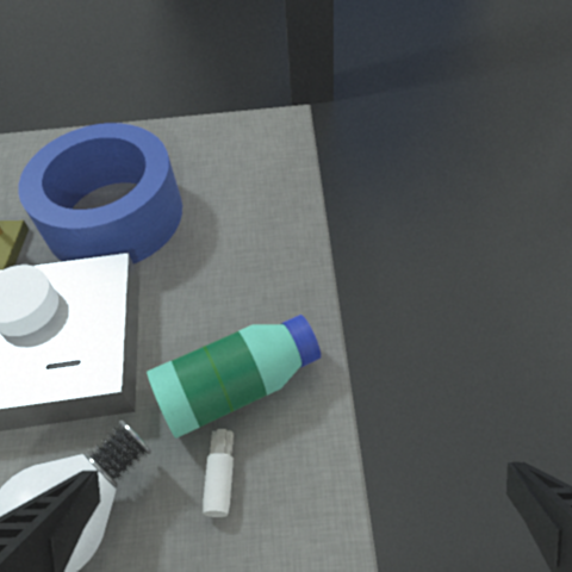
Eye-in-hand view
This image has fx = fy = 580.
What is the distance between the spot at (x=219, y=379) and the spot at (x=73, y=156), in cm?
about 23cm
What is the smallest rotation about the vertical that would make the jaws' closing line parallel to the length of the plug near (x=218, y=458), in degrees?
about 88°
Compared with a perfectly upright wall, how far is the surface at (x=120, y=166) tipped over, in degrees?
about 0°
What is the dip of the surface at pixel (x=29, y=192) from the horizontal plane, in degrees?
about 0°
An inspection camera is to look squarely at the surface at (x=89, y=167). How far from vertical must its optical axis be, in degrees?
about 90°
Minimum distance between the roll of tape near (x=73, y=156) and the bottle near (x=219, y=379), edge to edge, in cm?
about 11cm
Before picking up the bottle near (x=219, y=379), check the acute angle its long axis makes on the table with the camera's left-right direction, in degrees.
about 26°
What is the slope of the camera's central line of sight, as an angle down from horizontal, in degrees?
about 54°
